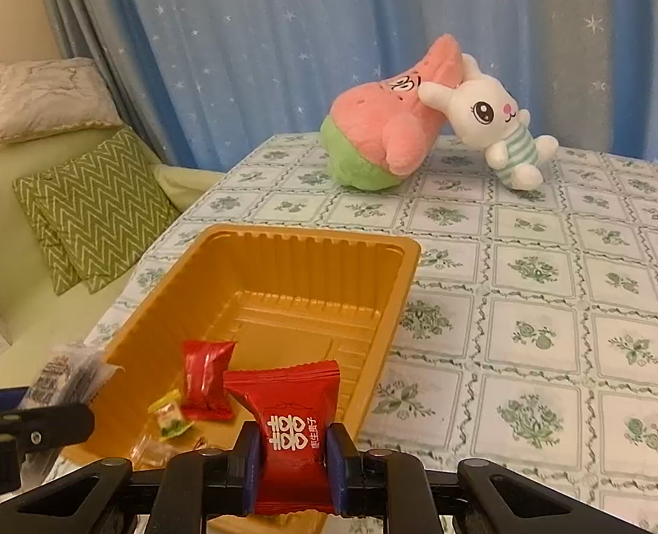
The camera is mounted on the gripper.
Can you tell how far pixel 436,402 is from the camera?

0.313 metres

camera distance: pixel 301,407 less than pixel 261,64? Reply YES or NO.

YES

I want to know how far pixel 87,131 is from the camera.

1.175 metres

Which one is deeper in the image, pixel 3,371 or pixel 377,272?

pixel 3,371

